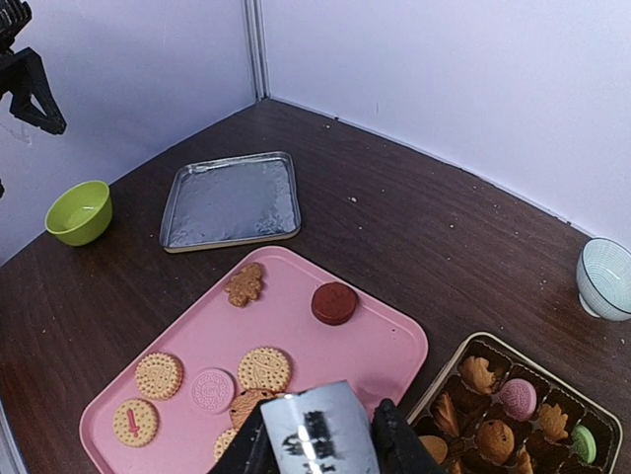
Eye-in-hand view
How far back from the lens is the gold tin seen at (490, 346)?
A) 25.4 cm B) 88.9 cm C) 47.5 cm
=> A
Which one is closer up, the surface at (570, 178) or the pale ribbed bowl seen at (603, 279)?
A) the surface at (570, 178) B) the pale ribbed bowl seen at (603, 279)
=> B
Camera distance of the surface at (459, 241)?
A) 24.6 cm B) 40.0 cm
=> B
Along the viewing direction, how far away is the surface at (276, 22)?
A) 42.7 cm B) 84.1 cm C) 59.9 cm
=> C
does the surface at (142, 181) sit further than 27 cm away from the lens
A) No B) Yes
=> B
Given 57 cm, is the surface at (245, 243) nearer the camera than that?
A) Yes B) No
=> A
